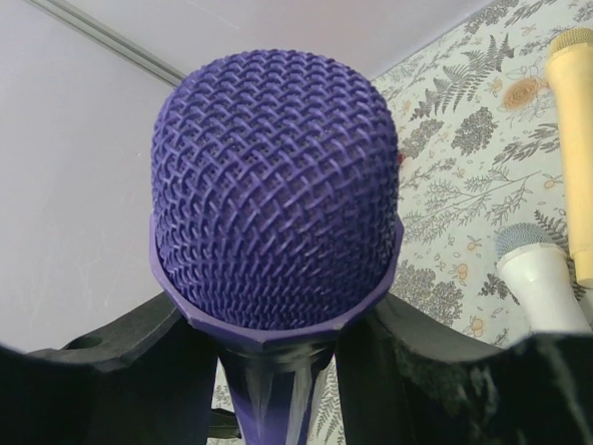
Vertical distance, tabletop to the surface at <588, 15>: 0 centimetres
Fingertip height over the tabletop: 27 centimetres
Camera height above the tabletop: 33 centimetres
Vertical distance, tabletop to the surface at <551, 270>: 3 centimetres
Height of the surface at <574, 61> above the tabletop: 4 centimetres
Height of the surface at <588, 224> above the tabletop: 3 centimetres
